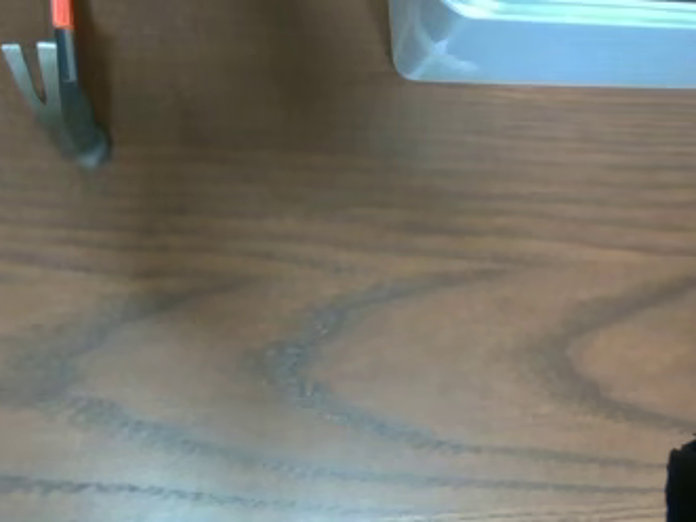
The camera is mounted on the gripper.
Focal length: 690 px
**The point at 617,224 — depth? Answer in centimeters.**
30

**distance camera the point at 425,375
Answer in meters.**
0.28

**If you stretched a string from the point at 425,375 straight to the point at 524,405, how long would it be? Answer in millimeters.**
43

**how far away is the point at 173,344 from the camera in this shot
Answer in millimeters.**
264

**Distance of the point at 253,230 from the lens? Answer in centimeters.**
27

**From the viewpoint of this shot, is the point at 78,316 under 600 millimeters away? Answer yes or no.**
Yes.

